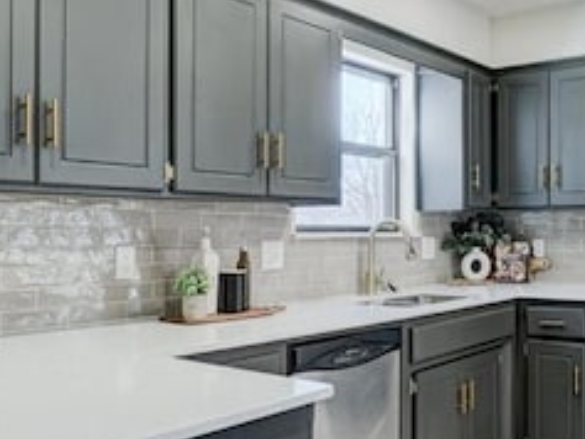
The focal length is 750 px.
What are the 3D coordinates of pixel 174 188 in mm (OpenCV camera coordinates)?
(-384, -101, 2672)

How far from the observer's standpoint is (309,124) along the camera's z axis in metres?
3.19

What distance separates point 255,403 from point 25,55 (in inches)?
53.2

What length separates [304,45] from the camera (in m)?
3.19

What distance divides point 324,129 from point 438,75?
1307mm

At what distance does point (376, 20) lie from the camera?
3.64 meters

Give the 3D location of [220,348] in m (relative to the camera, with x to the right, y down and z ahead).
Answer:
(-0.20, 0.39, 2.29)

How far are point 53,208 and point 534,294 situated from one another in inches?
91.6

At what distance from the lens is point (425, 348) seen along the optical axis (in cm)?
311

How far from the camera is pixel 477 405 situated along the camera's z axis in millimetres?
3460

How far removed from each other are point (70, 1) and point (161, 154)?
53 cm

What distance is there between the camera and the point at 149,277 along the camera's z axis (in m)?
2.94

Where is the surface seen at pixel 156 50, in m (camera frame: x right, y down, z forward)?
(-0.43, -0.55, 2.62)

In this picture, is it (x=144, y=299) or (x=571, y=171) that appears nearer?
(x=144, y=299)

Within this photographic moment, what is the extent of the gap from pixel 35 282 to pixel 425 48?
7.62ft

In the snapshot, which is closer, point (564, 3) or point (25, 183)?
point (25, 183)

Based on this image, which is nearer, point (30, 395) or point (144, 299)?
point (30, 395)

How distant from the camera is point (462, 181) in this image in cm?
418

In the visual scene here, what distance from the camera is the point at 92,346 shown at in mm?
2302

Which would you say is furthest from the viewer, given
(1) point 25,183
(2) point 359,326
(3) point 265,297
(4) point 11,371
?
(3) point 265,297

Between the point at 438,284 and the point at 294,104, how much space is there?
1746 mm

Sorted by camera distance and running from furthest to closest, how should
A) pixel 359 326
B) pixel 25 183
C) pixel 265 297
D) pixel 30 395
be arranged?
pixel 265 297 → pixel 359 326 → pixel 25 183 → pixel 30 395

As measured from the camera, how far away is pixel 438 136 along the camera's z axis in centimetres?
431
